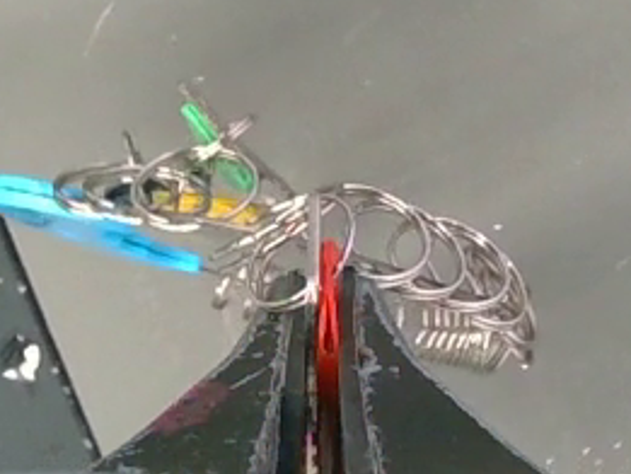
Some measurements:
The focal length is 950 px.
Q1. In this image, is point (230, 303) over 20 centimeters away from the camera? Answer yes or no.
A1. yes

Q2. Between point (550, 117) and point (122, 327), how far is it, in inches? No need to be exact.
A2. approx. 8 inches

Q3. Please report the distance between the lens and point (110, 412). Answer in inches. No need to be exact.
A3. approx. 16 inches

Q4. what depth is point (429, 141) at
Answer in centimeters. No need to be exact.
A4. approx. 40 centimeters

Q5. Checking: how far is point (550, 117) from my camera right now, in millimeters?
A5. approx. 397 millimeters

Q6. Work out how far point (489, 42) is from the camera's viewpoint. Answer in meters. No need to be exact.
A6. approx. 0.40 meters

